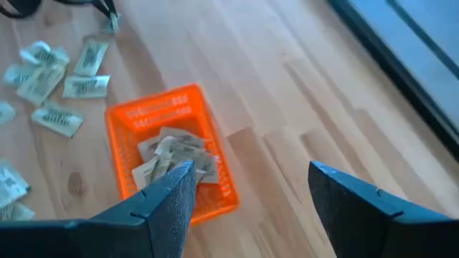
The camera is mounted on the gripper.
Query: Compare the depth of the orange bin and the sweetener packet at pixel 95,49; which is closer to the camera?
A) the sweetener packet B) the orange bin
Result: B)
Query: Am I right that the sweetener packet at pixel 95,49 is wider than 6.6 centimetres?
A) No B) Yes
Result: A)
